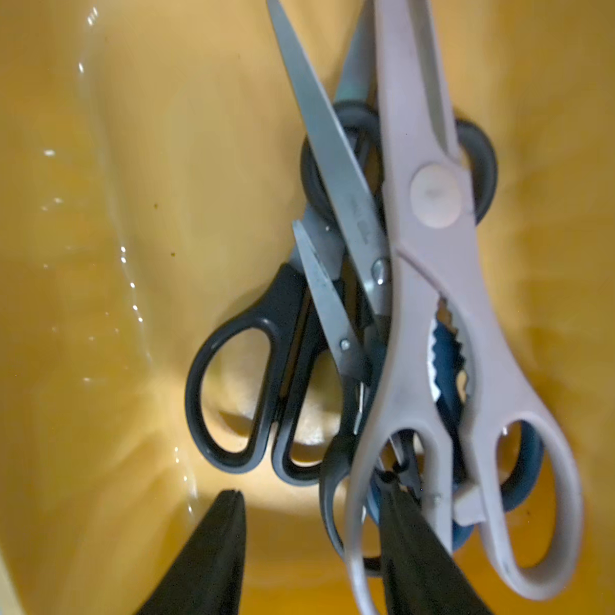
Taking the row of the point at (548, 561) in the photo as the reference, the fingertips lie above it.
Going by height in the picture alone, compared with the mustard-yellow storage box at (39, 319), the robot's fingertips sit lower.
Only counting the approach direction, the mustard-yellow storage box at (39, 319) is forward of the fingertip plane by 3 cm.
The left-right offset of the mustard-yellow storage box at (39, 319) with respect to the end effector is 8 cm left.
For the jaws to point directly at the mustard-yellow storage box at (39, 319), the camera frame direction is up.
